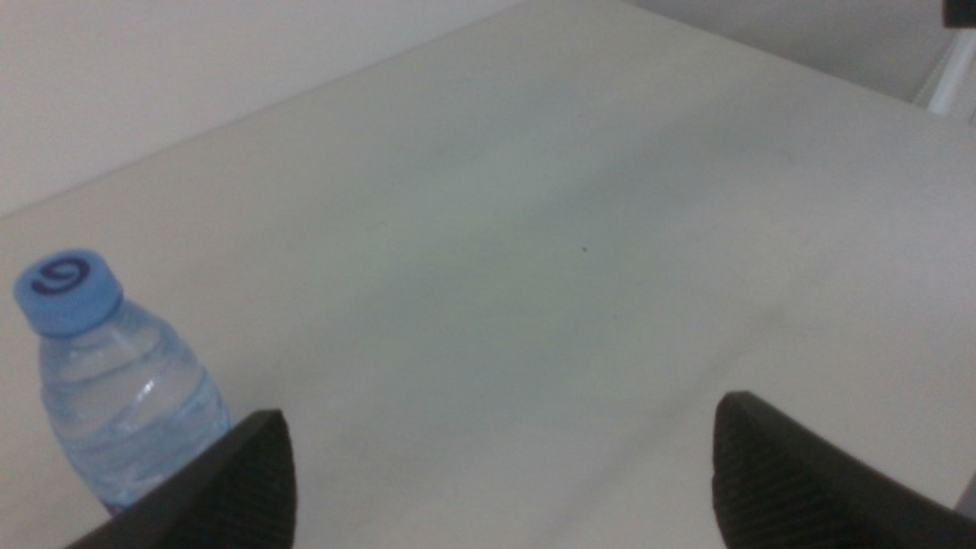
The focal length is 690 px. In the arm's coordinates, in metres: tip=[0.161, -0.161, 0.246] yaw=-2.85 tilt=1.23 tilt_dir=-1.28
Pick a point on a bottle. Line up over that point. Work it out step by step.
Bottle: at (118, 388)
Spot straight below the gripper: below the image
Offset right in the image: about -0.144 m
Offset up in the image: about 0.103 m
Image right, in the arm's axes = (cos(yaw), sin(yaw)) = (cos(-2.85), sin(-2.85)) = (-0.958, -0.287)
Image up, in the arm's axes = (-sin(yaw), cos(yaw)) = (0.287, -0.958)
Move = offset right * image right + offset up * image up = -0.144 * (-0.958, -0.287) + 0.103 * (0.287, -0.958) = (0.168, -0.057) m
New position = tip + move = (0.161, -0.161) + (0.168, -0.057) = (0.329, -0.218) m
Length of the move = sqrt(0.168^2 + (-0.057)^2) = 0.177 m
Lined up to begin with (within 0.02 m)? 0.177 >= 0.02, so no
